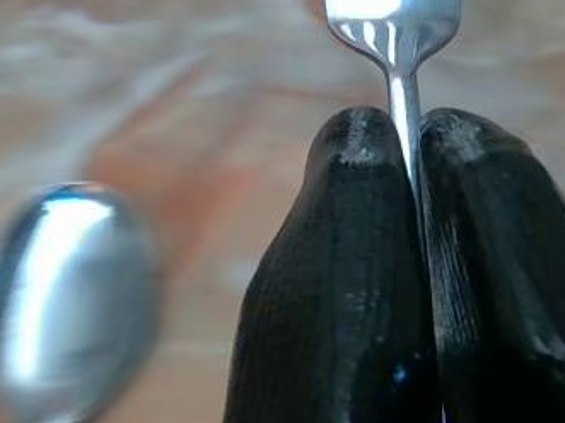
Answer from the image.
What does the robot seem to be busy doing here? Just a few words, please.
Gripping or picking up cutlery
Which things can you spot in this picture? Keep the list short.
Fork, spoon, gripper fingers, mottled surface
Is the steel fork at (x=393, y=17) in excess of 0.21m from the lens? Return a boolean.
false
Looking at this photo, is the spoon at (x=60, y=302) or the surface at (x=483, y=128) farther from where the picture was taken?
the spoon at (x=60, y=302)
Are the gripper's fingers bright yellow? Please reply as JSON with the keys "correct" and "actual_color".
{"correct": false, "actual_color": "black"}
